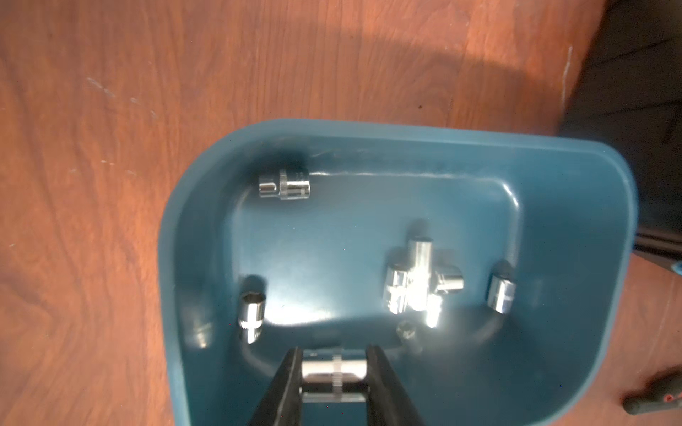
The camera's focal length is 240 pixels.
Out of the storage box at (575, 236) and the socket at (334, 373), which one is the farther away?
the storage box

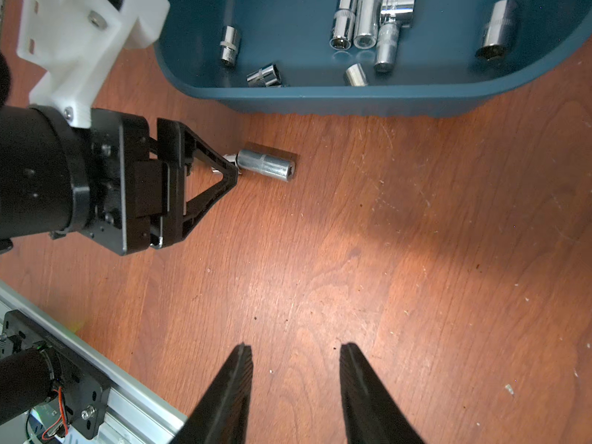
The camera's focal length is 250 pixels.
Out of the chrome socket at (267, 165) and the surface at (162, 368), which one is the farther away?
the surface at (162, 368)

